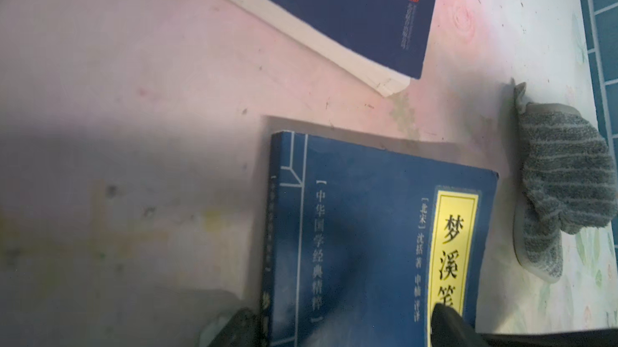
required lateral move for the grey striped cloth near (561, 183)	Right
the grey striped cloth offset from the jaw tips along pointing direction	0.127 m
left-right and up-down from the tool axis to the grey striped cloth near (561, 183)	0.172 m to the right, 0.034 m down
